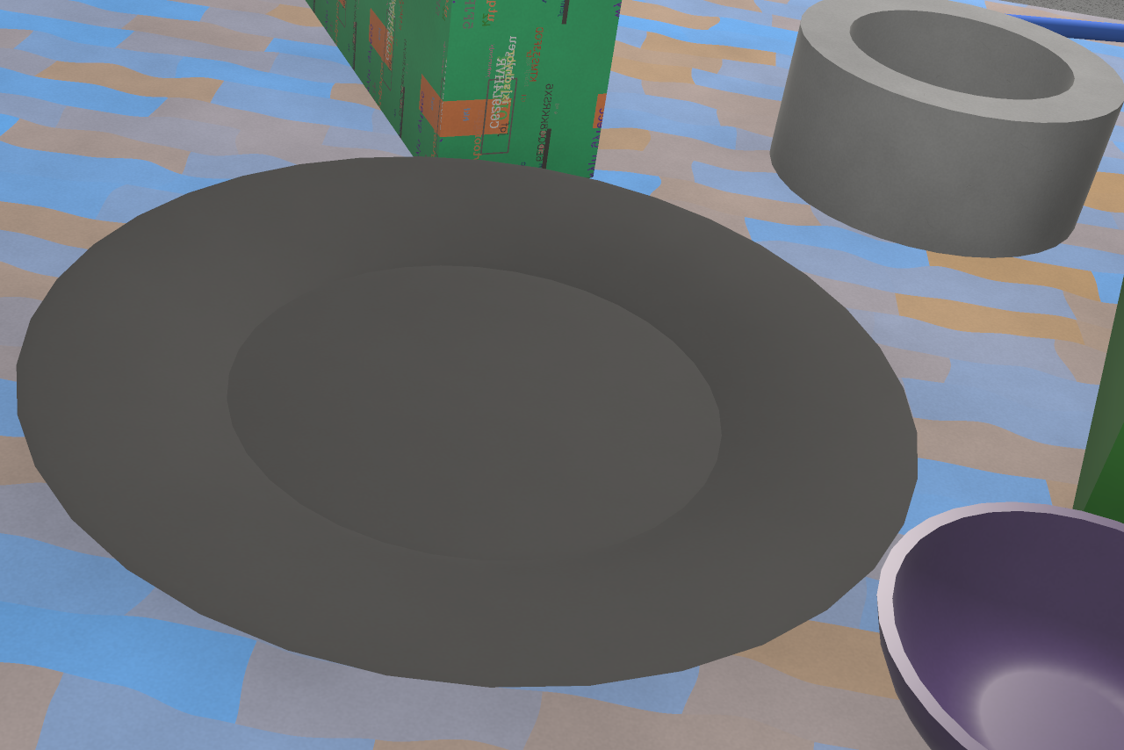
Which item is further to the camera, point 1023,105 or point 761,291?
point 1023,105

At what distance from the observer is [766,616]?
0.274 meters

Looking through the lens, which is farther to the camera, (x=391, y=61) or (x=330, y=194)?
(x=391, y=61)

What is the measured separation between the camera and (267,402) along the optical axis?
327 mm

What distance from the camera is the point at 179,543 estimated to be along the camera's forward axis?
271 millimetres

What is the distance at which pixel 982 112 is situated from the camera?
421 millimetres

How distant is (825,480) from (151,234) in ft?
0.609

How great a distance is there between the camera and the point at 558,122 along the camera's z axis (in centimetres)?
43.8

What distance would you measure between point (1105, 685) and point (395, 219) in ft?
0.732

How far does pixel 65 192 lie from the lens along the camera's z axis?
0.403 m

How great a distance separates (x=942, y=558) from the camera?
28.8 cm

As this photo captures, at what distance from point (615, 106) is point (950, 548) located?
0.870 ft

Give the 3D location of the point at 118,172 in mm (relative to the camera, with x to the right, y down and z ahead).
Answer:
(-134, -61, 417)

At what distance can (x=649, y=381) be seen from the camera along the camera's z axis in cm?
35.6

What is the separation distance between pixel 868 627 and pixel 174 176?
0.250m

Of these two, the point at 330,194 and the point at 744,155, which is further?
the point at 744,155

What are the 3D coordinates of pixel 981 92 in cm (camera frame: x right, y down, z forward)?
(15.4, -10.4, 50.5)

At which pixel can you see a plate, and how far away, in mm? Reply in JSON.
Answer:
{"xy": [466, 421], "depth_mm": 331}
